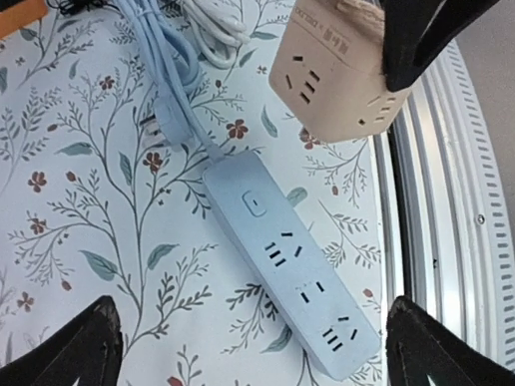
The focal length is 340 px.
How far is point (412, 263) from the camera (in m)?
0.254
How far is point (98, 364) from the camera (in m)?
0.077
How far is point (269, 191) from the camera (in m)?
0.232
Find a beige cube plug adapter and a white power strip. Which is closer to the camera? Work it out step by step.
Beige cube plug adapter: at (327, 77), depth ≈ 14.3 cm
White power strip: at (258, 219), depth ≈ 22.2 cm
Compare the depths: 14.3 < 22.2
Closer to the camera: beige cube plug adapter
